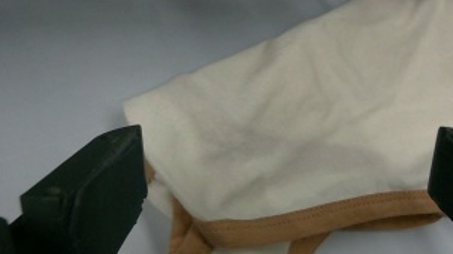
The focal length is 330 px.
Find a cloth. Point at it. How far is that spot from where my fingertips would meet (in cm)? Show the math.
Where the fingertips would meet: pixel (283, 138), depth ≈ 11.2 cm
Cloth: pixel (290, 132), depth ≈ 17.7 cm
Forward = object depth − fingertip depth = 17.7 − 11.2 = 6.5 cm
Right of the fingertips ≈ 0.9 cm
Down from the fingertips ≈ 0.1 cm
Total distance = √(forward² + right² + down²) = √(6.5² + 0.9² + 0.1²) = 6.6 cm
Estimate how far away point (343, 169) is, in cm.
16.8
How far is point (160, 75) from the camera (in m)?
0.19
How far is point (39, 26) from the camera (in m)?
0.19
